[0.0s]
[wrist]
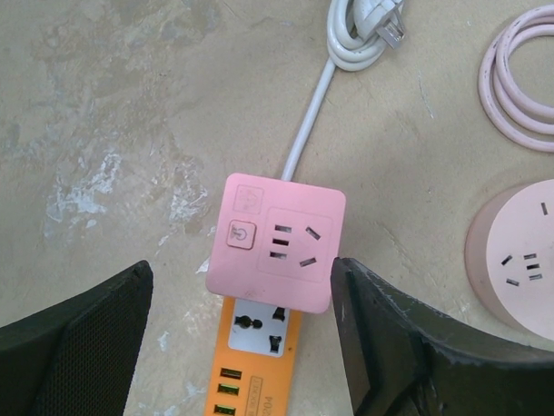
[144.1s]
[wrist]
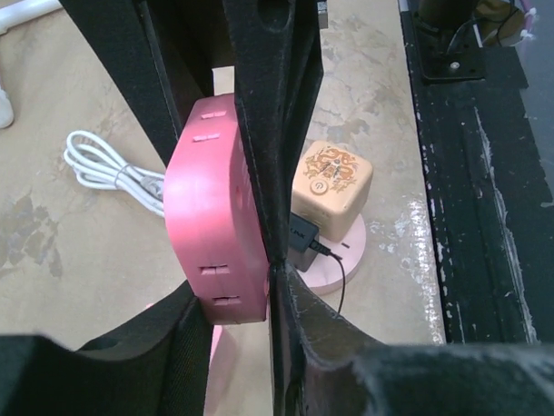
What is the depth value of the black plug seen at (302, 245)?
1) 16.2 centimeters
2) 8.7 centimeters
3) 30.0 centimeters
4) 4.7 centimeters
3)
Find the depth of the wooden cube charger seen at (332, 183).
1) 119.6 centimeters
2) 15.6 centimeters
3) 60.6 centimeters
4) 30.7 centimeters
4)
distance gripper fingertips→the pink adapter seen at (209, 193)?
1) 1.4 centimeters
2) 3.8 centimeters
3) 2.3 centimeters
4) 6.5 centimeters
4)
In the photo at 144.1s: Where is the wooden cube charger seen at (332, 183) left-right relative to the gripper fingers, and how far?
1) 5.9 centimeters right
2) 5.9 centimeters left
1)
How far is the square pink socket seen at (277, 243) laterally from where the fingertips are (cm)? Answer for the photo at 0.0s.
1.2 centimeters right.
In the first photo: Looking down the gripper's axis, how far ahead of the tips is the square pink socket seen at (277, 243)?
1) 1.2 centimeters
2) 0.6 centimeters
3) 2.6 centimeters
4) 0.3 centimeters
3)
